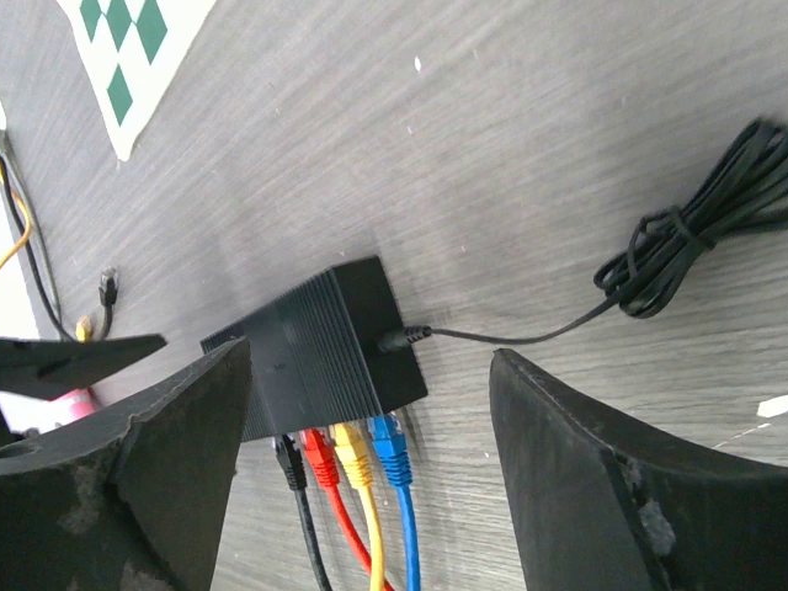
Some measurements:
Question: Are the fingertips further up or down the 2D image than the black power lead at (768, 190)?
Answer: down

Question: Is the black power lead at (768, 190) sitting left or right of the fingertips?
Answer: right

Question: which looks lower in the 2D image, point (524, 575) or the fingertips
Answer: point (524, 575)

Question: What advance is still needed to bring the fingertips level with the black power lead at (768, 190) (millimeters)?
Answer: about 19 mm

